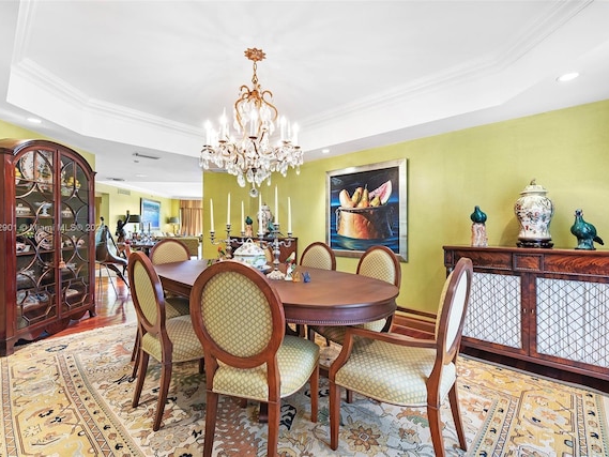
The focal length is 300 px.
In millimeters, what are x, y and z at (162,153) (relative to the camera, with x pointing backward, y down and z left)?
(-4015, -1003, 1898)

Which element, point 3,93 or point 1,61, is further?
point 3,93

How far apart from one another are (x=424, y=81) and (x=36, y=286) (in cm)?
421

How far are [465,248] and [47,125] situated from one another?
13.5 ft

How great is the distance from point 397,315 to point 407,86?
98.3 inches

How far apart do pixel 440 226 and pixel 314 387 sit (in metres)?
2.22

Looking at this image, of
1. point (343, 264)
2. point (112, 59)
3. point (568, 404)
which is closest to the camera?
point (568, 404)

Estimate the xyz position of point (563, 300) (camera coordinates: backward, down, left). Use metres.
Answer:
(-2.10, 0.52, -1.87)

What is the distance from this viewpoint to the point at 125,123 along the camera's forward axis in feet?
11.5

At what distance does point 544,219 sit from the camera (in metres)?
2.28

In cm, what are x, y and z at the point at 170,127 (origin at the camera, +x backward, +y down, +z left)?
(-386, -130, 172)

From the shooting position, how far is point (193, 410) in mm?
1872

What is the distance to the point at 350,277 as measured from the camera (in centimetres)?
222

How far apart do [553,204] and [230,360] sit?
276cm

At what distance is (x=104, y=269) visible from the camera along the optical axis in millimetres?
7779

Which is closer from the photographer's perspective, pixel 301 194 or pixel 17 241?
pixel 17 241

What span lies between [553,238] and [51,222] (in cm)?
483

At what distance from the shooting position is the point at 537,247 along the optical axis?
226cm

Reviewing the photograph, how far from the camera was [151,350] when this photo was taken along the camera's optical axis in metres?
1.80

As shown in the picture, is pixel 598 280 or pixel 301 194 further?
pixel 301 194

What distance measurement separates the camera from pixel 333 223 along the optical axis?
4.09 m

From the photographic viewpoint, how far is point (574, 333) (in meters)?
2.05

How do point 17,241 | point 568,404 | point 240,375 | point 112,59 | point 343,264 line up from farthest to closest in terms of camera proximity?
point 343,264
point 17,241
point 112,59
point 568,404
point 240,375
